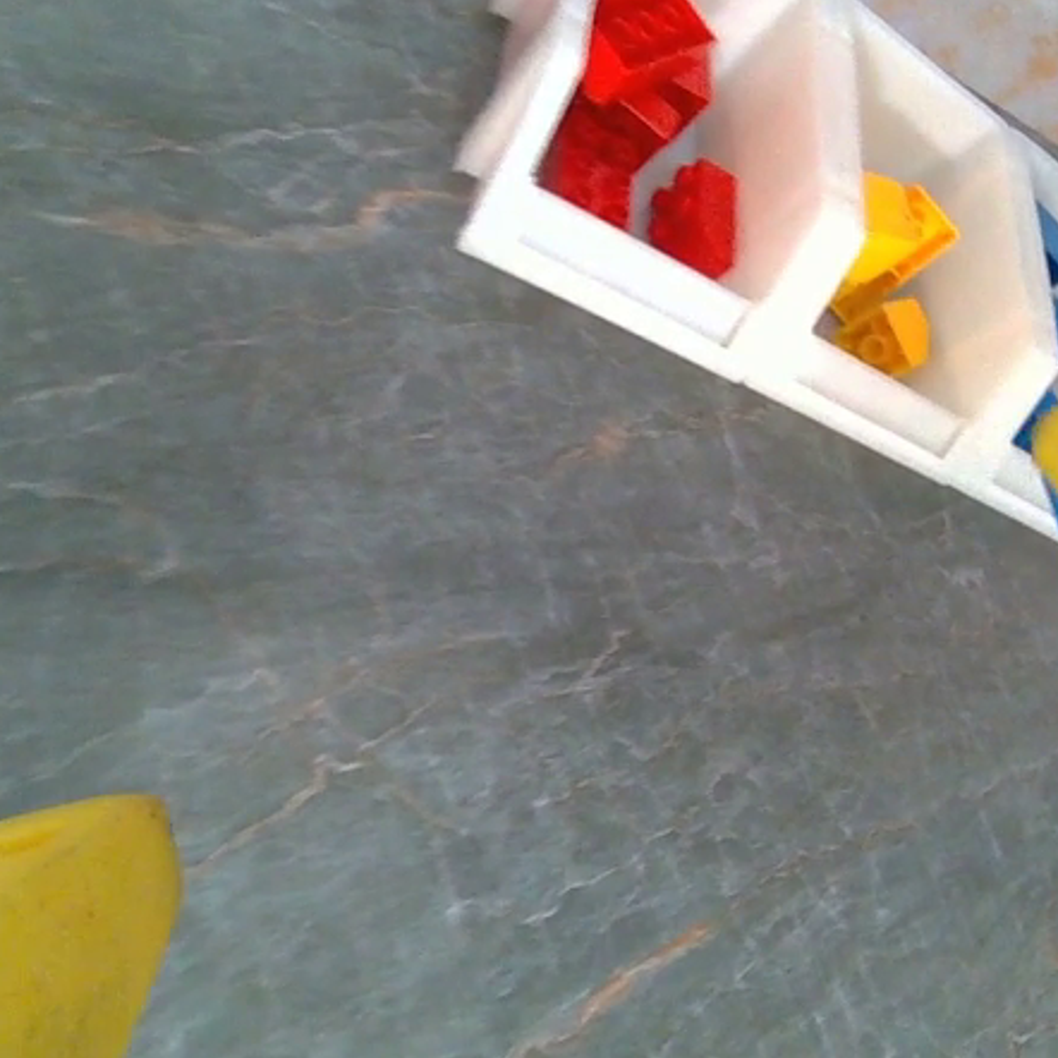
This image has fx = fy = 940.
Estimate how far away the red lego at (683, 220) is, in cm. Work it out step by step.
Actual size ≈ 3.4 cm
Edges: (652, 220), (736, 220)
Size in pixels = 736 - 652 = 84 px
Distance from the camera = focal length * actual size / size in pixels = 940 * 3.4 / 84 = 38.0 cm
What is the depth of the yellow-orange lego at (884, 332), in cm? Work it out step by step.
Actual size ≈ 3.1 cm
Edges: (872, 312), (906, 370)
Size in pixels = sqrt((906 - 872)^2 + (370 - 312)^2) = 67 px
Distance from the camera = focal length * actual size / size in pixels = 940 * 3.1 / 67 = 43.5 cm
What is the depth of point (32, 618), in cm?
22.1
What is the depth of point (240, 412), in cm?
26.8
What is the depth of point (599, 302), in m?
0.324
